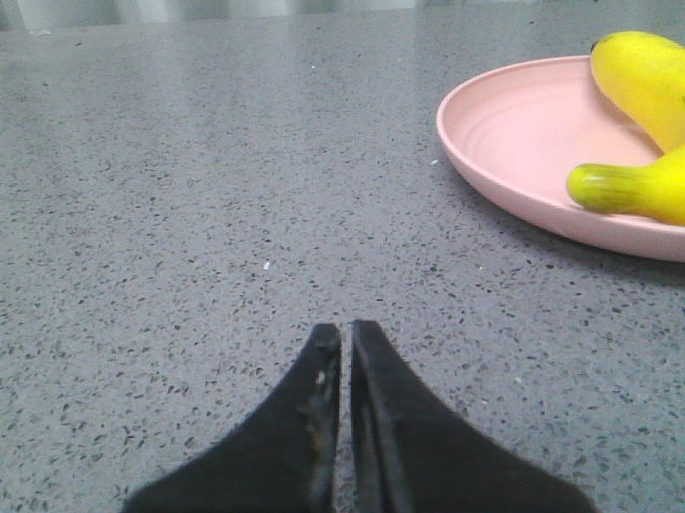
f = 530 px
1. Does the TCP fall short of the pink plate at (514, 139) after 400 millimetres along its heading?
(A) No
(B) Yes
(A)
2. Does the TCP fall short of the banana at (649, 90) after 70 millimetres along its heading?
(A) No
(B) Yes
(B)
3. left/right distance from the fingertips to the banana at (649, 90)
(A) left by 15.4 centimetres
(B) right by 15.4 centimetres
(B)
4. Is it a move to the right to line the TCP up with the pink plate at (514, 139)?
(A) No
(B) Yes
(B)
